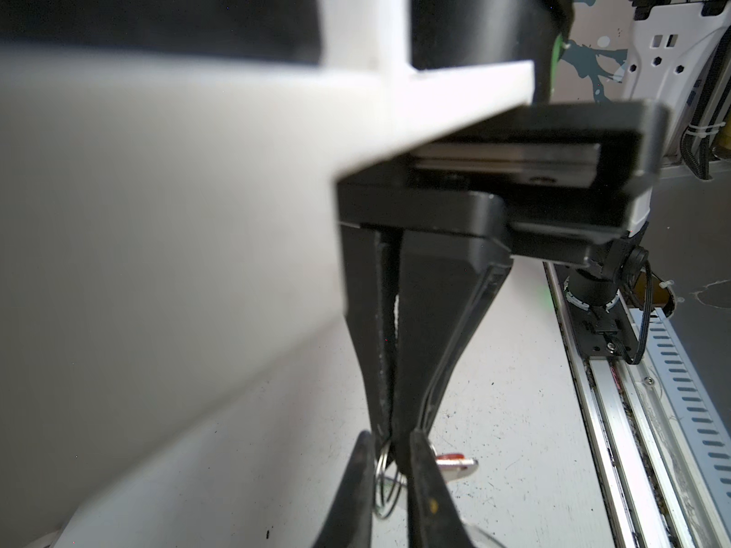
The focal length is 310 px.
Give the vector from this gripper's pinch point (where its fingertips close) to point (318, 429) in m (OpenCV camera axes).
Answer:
(-0.073, 0.162, 0.364)

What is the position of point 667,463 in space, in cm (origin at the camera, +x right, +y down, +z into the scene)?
(32.7, 19.1, 31.1)

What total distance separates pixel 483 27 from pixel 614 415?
449 mm

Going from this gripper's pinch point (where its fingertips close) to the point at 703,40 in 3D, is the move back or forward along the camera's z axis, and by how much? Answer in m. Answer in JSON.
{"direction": "forward", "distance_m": 0.129}

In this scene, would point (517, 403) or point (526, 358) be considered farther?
point (526, 358)

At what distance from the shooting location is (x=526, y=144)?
0.214 ft

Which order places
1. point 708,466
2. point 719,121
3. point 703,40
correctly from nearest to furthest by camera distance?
point 703,40, point 708,466, point 719,121

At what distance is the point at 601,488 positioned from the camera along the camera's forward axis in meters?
0.323

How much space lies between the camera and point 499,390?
412 mm

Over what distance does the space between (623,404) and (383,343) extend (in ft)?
1.421

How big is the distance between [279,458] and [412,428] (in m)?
0.428

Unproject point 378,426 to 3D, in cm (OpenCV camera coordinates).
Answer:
(0.5, 4.6, 10.0)

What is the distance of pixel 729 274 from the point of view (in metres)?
0.404

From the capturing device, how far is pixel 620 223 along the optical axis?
6.8 cm

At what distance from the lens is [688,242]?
45.4 centimetres

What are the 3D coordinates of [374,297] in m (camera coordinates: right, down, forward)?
(0.003, 0.006, 0.087)

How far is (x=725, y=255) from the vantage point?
42.2 cm

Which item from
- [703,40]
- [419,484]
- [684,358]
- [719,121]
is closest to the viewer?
[419,484]

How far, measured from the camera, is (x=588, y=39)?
0.468 meters

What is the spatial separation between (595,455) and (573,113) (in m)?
0.426

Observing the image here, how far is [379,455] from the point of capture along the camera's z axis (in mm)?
103

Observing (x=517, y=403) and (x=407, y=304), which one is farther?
(x=517, y=403)

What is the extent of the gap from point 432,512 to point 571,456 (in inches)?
15.29

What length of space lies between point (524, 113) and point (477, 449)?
40.8 cm

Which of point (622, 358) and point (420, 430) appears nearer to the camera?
point (420, 430)

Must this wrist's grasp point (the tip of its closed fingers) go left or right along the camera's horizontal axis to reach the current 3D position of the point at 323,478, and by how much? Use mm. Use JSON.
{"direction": "left", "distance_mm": 60}

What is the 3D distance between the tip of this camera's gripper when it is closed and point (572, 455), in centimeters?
37.1
